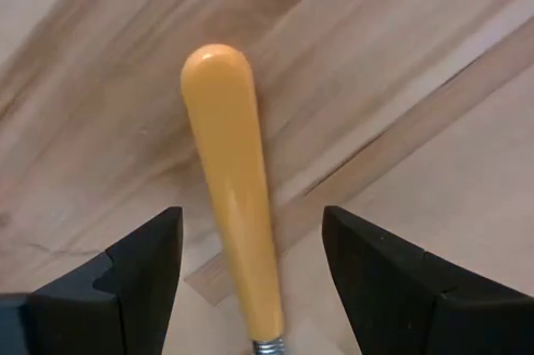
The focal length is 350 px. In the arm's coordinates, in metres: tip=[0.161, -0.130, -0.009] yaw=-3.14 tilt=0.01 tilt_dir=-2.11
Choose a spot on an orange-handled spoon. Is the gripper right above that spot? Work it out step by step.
Orange-handled spoon: pixel (232, 170)
Going straight down, the gripper lands at: (255, 212)
Gap right in the picture ≈ -0.008 m
Gap up in the picture ≈ 0.016 m
Picture right, in the arm's axes = (cos(yaw), sin(yaw)) = (cos(-3.14), sin(-3.14)) = (-1.000, -0.002)
Picture up, in the arm's axes = (-sin(yaw), cos(yaw)) = (0.002, -1.000)
Move = gap right × picture right + gap up × picture up = -0.008 × (-1.000, -0.002) + 0.016 × (0.002, -1.000) = (0.008, -0.016) m
Goal = tip + move = (0.161, -0.130) + (0.008, -0.016) = (0.169, -0.146) m
Length of the move = √(0.008² + (-0.016)²) = 0.018 m
Lined up (within 0.02 m)? 0.018 < 0.02, so yes
